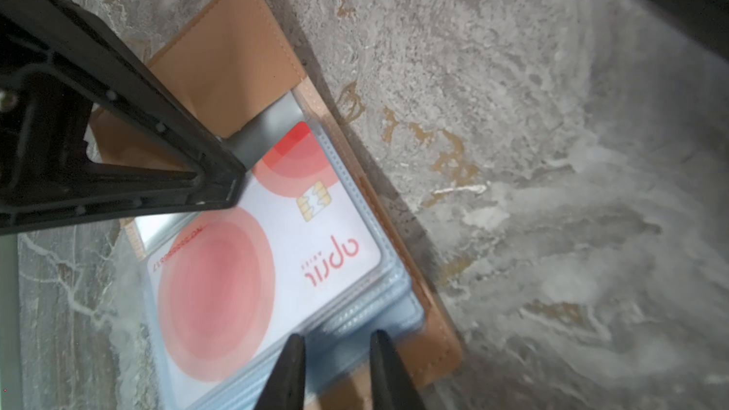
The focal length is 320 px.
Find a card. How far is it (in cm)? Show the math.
Location: (262, 262)
Edges: (164, 344), (345, 189)
Span in pixels = sqrt((345 - 164)^2 + (344 - 189)^2) = 238 px
Real span ≈ 8.4 cm
Depth = focal length * real span / span in pixels = 320 * 8.4 / 238 = 11.3 cm
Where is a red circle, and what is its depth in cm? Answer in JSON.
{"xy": [217, 279], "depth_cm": 11.2}
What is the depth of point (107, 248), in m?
0.159
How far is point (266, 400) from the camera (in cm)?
6.8
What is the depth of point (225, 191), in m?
0.116
